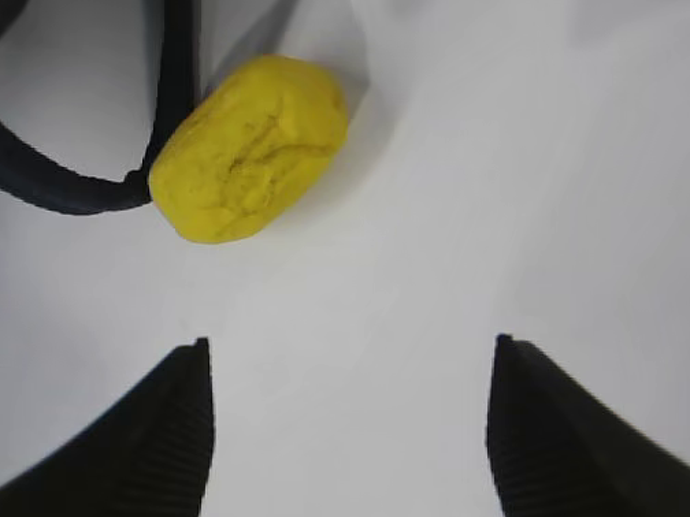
Query: distance from camera to the spot at pixel <364, 115>?
Result: Roughly 227 mm.
Query: Please estimate how far the spot at pixel <408, 89> lies from the spot at pixel <342, 182>.
Result: Roughly 38 mm.
Query: Is the camera more than 600 mm away from the spot at pixel <340, 458>? (yes/no)
Result: No.
Query: The spot at pixel <526, 408> and the spot at pixel <430, 469>: how much farther off is the second one?
Result: Roughly 141 mm.
Query: How far from the camera would you say the spot at pixel <342, 182> is?
Result: Roughly 232 mm.
Query: Roughly how far is the spot at pixel <340, 458> from the spot at pixel <526, 408> in the actual scene?
Result: Roughly 160 mm.
